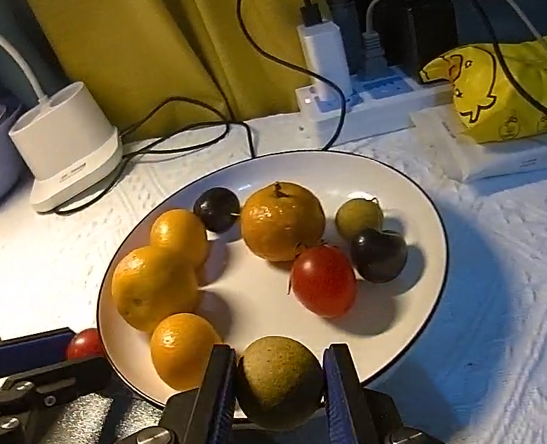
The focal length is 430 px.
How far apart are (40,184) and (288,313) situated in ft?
1.00

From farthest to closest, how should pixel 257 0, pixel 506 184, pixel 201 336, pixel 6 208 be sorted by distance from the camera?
pixel 6 208
pixel 257 0
pixel 506 184
pixel 201 336

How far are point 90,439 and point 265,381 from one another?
4.95 inches

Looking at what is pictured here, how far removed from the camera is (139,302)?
19.3 cm

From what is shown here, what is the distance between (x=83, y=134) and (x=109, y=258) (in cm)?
15.8

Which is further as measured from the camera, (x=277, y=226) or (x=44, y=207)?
(x=44, y=207)

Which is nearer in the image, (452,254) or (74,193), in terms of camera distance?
(452,254)

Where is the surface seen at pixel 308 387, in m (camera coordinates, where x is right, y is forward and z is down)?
(0.009, 0.108, 0.043)

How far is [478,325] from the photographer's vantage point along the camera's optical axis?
0.18 meters

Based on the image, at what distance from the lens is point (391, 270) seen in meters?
0.20

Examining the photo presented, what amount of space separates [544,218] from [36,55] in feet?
1.47

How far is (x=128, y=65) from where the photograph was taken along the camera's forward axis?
0.37m

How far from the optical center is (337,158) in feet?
0.84

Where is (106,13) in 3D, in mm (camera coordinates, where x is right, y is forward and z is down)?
(-146, 327, -184)

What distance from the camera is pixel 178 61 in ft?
1.20

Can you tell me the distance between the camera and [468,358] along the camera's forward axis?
0.547 feet

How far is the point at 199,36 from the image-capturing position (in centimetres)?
35.4

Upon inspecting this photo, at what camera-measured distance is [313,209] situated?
0.715 ft

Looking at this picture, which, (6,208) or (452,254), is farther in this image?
(6,208)

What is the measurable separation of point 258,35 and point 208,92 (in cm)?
8.4

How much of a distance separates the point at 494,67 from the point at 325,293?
0.18m

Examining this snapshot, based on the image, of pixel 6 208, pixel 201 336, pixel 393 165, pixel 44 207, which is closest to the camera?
pixel 201 336

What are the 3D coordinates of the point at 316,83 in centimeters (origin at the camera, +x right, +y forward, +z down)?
(3.4, 33.1, -11.0)
